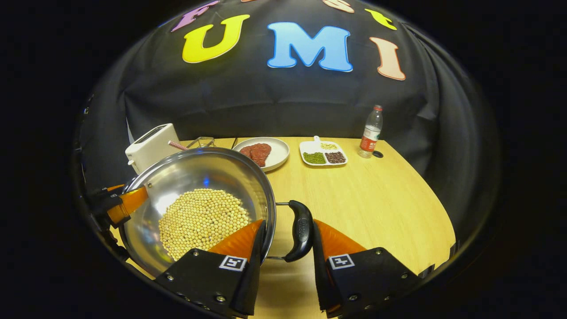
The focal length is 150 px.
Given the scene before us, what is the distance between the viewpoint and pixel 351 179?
1.308 ft

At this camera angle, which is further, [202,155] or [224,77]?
[224,77]

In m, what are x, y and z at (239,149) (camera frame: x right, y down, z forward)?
(-0.167, -0.054, 0.510)

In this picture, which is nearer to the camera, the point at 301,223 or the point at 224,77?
the point at 301,223

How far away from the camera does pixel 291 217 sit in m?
0.291

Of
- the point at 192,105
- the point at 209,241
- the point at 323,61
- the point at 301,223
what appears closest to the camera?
the point at 301,223

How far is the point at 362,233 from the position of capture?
0.244 m

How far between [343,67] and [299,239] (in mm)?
651

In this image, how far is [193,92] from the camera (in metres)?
0.476

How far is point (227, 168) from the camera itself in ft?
0.736

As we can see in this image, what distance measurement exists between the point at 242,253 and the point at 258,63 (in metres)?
0.631

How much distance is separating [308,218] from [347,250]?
54 millimetres

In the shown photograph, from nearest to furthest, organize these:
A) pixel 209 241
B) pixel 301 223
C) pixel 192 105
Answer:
pixel 301 223 → pixel 209 241 → pixel 192 105

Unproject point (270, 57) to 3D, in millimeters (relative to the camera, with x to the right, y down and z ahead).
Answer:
(-54, -469, 414)

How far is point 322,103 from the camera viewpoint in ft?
1.777

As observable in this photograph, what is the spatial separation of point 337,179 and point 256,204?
28.8 cm

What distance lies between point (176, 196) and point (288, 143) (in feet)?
1.546

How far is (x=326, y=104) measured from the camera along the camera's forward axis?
542 millimetres

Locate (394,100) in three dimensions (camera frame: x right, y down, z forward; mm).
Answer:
(530, -341, 466)

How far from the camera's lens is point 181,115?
1.823 feet

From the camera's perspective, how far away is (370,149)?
0.464 meters

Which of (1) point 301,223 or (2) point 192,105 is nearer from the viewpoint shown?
(1) point 301,223

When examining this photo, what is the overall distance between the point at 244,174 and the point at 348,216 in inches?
10.12
